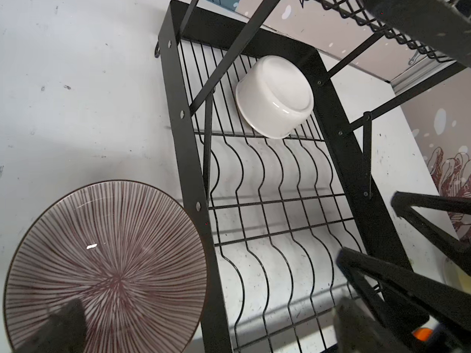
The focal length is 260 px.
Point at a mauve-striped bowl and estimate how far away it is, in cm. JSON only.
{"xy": [106, 280], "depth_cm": 19.1}
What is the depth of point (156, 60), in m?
0.366
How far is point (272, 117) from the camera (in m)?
0.336
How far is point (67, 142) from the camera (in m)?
0.265
